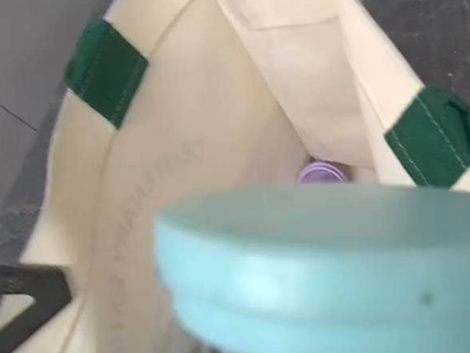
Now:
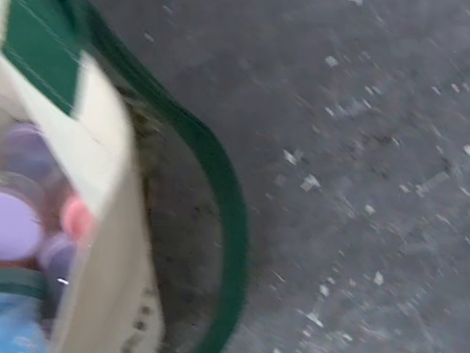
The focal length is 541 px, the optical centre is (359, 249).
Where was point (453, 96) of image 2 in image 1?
out of view
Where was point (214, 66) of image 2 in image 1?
out of view
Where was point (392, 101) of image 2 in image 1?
out of view
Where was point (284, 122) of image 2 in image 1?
out of view
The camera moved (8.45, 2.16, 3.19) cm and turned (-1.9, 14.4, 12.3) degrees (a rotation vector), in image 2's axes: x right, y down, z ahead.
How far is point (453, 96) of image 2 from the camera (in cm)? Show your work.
Same point in image 1: out of view, so can't triangulate
Depth ≈ 37.9 cm
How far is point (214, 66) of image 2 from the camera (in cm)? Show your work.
Same point in image 1: out of view, so can't triangulate
Depth ≈ 41.6 cm
